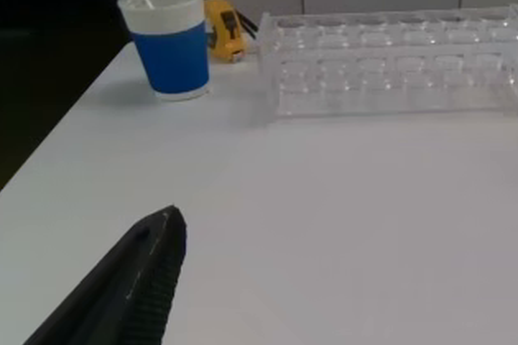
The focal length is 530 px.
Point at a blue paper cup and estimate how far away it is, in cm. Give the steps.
Location: (168, 28)
Endpoints: (135, 44), (203, 40)
Size in the image = sqrt((203 - 135)^2 + (44 - 40)^2) = 68 px
True size: about 6.3 cm
Depth = focal length * true size / size in the image = 530 * 6.3 / 68 = 49.1 cm
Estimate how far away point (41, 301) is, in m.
0.32
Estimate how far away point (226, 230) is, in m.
0.37
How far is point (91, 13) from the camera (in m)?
3.18
